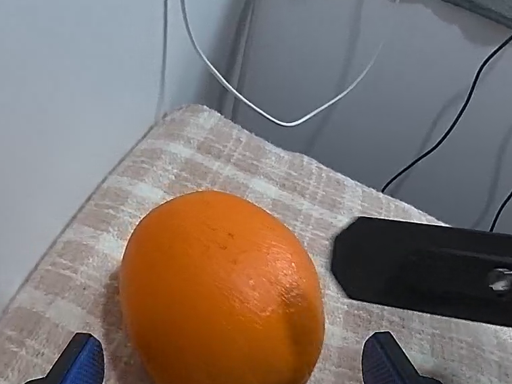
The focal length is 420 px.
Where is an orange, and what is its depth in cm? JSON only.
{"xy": [221, 304], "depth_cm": 10.3}
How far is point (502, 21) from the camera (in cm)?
29.1
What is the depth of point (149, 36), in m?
0.18
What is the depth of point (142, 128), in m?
0.23
